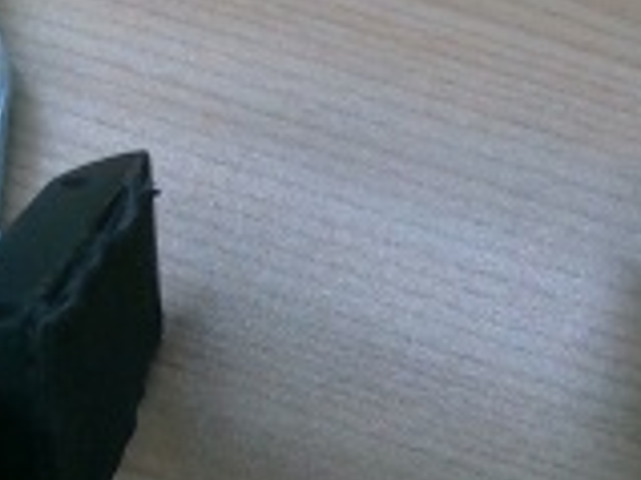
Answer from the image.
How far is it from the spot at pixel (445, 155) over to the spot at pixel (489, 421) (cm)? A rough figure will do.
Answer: Roughly 4 cm.
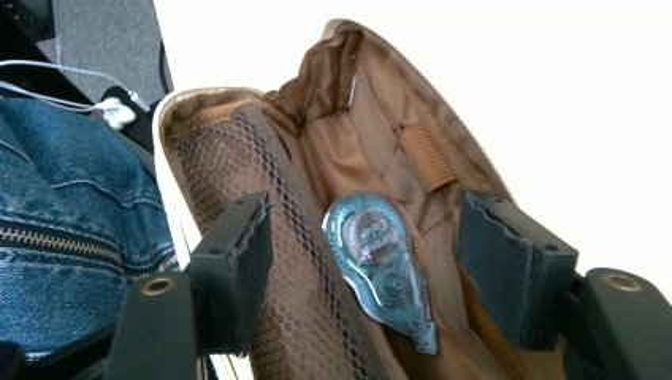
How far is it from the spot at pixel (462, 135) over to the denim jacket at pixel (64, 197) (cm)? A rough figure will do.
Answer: Roughly 21 cm.
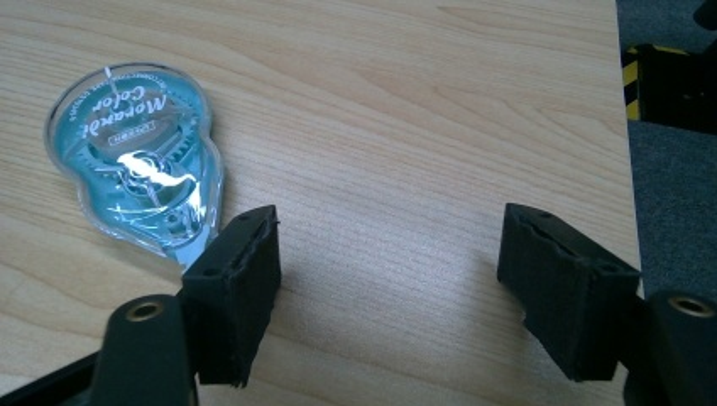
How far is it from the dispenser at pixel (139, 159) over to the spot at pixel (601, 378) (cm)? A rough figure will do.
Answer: Roughly 13 cm.
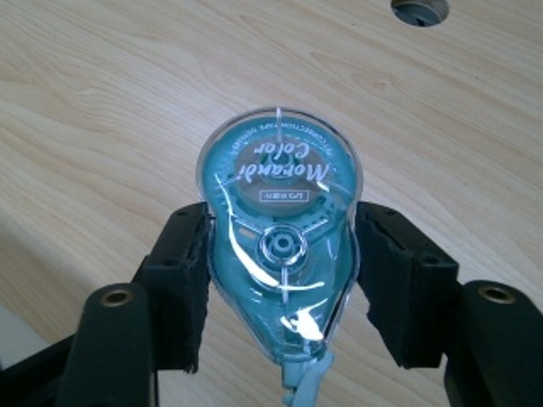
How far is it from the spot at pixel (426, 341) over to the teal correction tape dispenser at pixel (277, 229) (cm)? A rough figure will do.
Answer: Roughly 4 cm.
